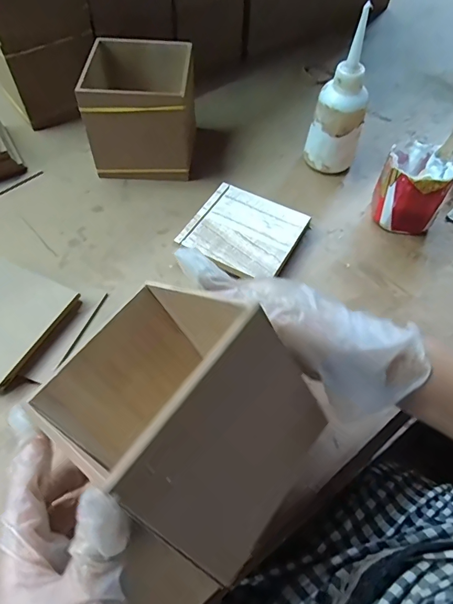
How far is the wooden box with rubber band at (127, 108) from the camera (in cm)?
48.7
